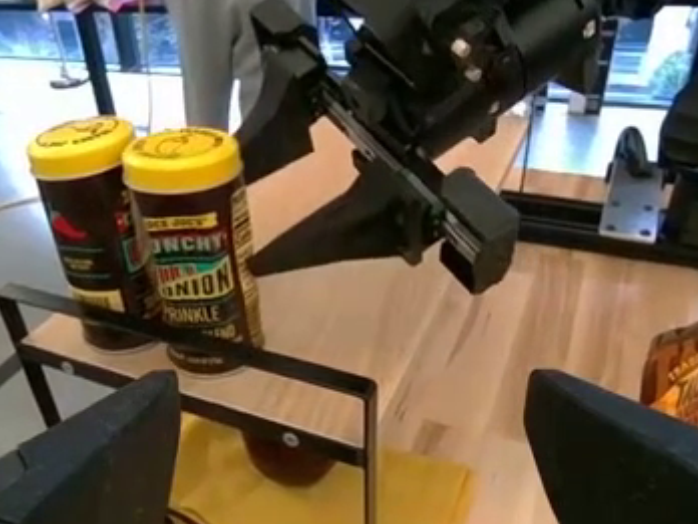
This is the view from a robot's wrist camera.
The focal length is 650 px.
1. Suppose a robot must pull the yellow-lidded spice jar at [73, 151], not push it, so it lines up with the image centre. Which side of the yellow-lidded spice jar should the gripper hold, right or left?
Right.
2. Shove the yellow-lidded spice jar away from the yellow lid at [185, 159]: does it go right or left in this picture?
Left.
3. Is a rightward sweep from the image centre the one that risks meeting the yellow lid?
No.
